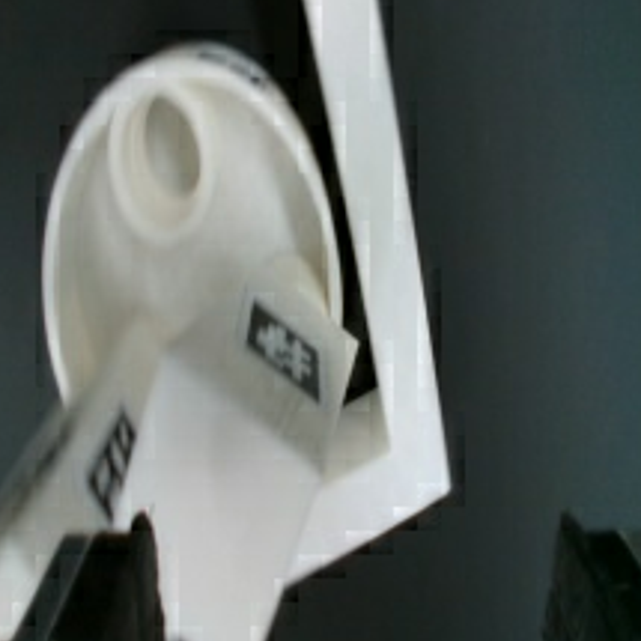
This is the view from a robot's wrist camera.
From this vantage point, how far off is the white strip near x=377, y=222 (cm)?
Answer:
16.2 cm
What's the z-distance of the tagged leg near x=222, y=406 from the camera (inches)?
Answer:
3.8 in
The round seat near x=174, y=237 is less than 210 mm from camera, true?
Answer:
yes
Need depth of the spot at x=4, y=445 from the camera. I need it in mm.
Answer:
200 mm
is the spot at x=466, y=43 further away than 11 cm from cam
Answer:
yes
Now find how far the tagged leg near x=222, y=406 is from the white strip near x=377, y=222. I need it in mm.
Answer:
82 mm
